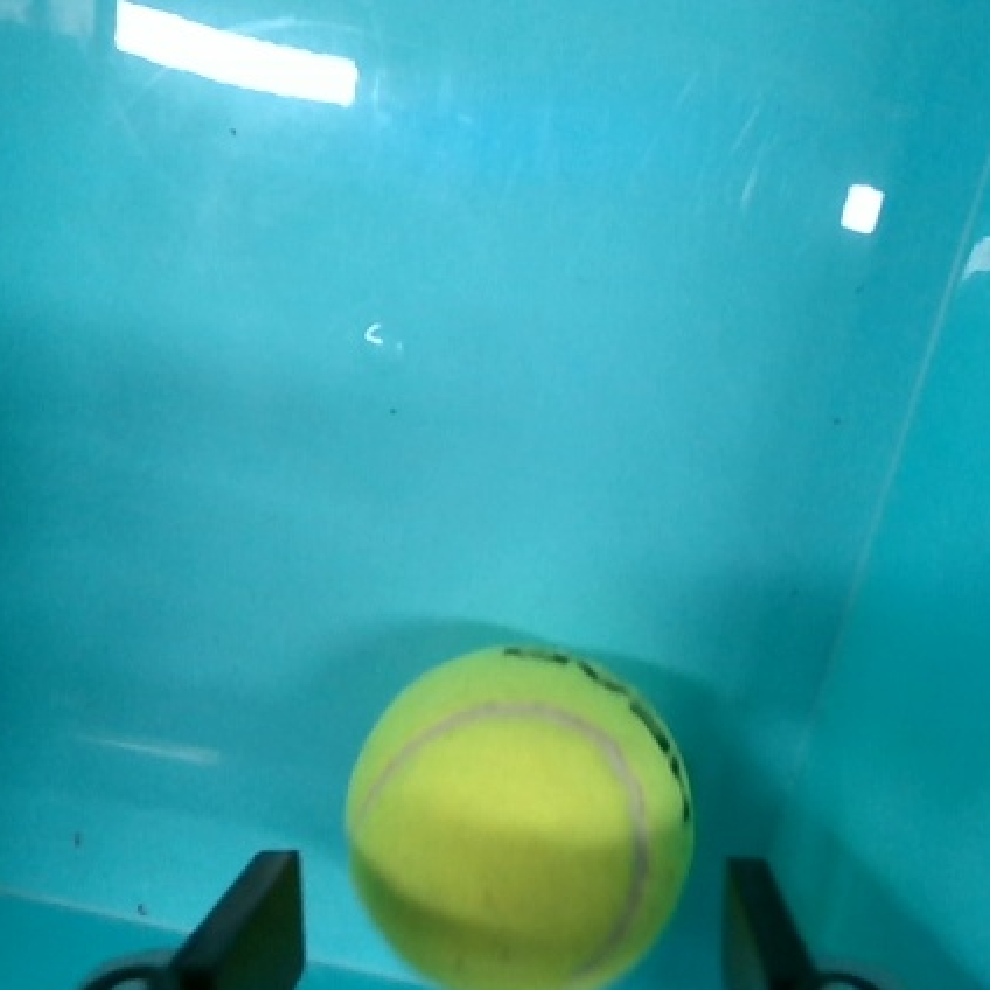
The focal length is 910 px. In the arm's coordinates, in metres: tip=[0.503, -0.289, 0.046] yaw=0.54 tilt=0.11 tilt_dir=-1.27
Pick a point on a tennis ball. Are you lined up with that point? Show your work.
Tennis ball: at (519, 823)
Where the gripper would land: (518, 893)
Gap right in the picture ≈ 0.002 m
Gap up in the picture ≈ 0.021 m
Picture right, in the arm's axes = (cos(yaw), sin(yaw)) = (cos(0.54), sin(0.54)) = (0.858, 0.514)
Picture up, in the arm's axes = (-sin(yaw), cos(yaw)) = (-0.514, 0.858)
Move = gap right × picture right + gap up × picture up = 0.002 × (0.858, 0.514) + 0.021 × (-0.514, 0.858) = (-0.009, 0.019) m
New position = tip + move = (0.503, -0.289) + (-0.009, 0.019) = (0.494, -0.270) m
Length of the move = √((-0.009)² + 0.019²) = 0.021 m
Lined up (within 0.02 m)? 0.021 ≥ 0.02, so no
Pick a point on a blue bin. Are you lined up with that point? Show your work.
Blue bin: at (295, 351)
Where the gripper would land: (518, 893)
Gap right in the picture ≈ -0.047 m
Gap up in the picture ≈ 0.097 m
Picture right, in the arm's axes = (cos(yaw), sin(yaw)) = (cos(0.54), sin(0.54)) = (0.858, 0.514)
Picture up, in the arm's axes = (-sin(yaw), cos(yaw)) = (-0.514, 0.858)
Move = gap right × picture right + gap up × picture up = -0.047 × (0.858, 0.514) + 0.097 × (-0.514, 0.858) = (-0.090, 0.059) m
New position = tip + move = (0.503, -0.289) + (-0.090, 0.059) = (0.413, -0.230) m
Length of the move = √((-0.090)² + 0.059²) = 0.108 m
Lined up (within 0.02 m)? 0.108 ≥ 0.02, so no
